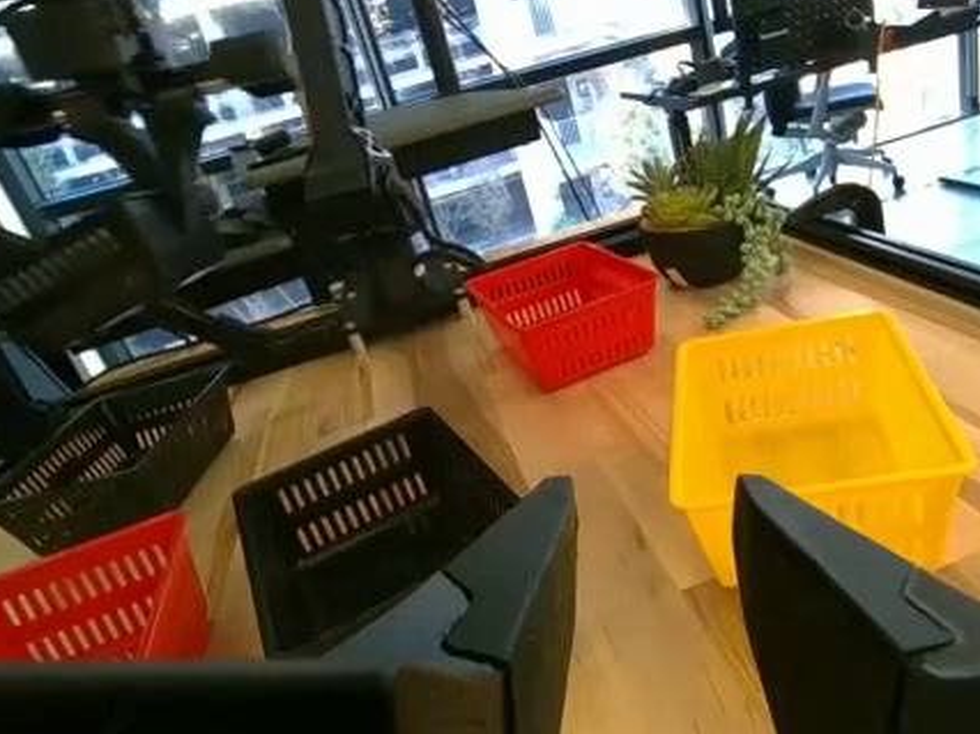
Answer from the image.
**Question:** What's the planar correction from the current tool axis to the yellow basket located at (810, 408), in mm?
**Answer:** Move the gripper 110mm right and 103mm down.

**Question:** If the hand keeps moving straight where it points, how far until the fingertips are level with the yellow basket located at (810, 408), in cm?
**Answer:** The yellow basket located at (810, 408): 28.5cm.

